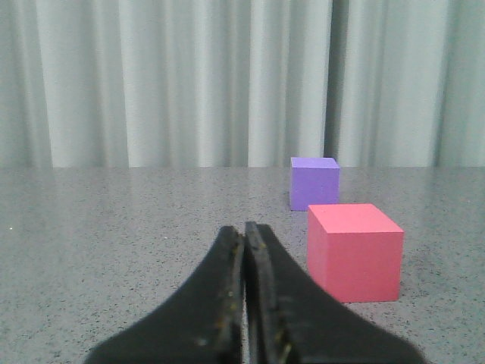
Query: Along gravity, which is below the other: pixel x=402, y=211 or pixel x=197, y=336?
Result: pixel x=402, y=211
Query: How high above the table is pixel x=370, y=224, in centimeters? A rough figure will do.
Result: 6
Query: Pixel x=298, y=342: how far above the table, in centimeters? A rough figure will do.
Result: 14
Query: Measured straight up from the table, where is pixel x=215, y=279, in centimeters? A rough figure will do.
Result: 14
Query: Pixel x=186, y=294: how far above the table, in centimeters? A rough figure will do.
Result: 14
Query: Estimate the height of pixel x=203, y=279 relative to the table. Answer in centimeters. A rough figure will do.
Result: 14
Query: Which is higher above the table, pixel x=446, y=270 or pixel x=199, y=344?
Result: pixel x=199, y=344
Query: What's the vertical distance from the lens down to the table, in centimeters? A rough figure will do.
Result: 18
